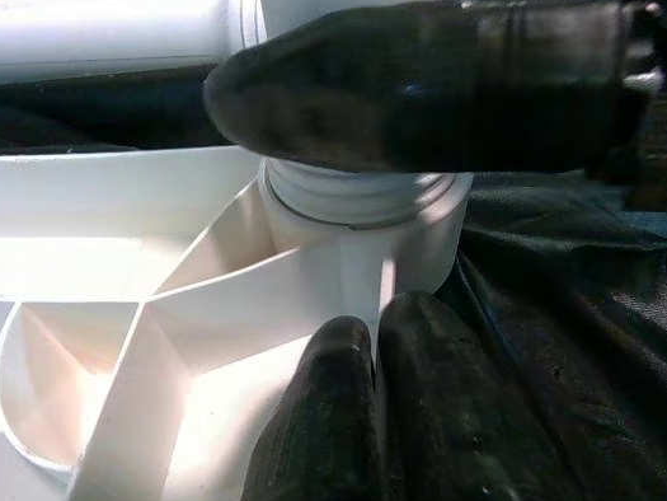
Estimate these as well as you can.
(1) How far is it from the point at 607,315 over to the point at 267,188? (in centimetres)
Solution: approx. 9.0 centimetres
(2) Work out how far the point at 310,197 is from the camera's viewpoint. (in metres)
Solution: approx. 0.126 metres
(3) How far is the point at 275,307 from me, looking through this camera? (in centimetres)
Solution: approx. 13.5 centimetres
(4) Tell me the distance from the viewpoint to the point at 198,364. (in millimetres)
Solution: approx. 144 millimetres
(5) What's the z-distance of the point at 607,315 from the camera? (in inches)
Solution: approx. 4.9 inches
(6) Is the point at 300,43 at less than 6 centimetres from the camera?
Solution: no
